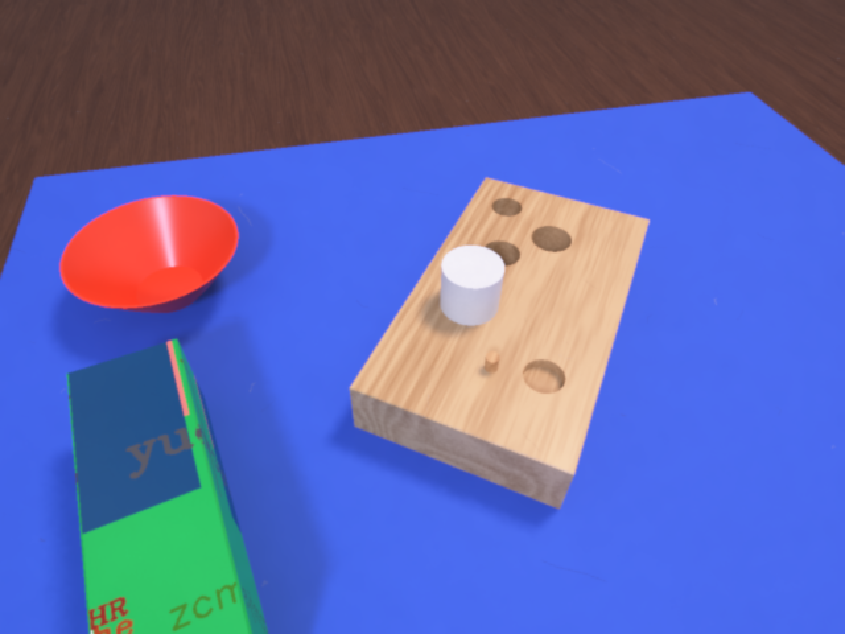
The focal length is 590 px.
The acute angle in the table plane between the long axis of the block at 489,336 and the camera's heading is 23°.
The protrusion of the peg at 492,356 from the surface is 0.007 m.
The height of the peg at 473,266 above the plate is 0.023 m.
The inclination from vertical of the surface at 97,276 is 39°.
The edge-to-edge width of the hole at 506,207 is 0.016 m.
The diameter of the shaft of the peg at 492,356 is 0.006 m.
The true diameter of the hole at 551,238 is 0.021 m.
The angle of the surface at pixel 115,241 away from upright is 39°.
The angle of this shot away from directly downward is 42°.
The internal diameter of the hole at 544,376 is 0.018 m.
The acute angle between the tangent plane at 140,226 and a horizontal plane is 51°.
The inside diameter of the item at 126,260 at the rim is 0.081 m.
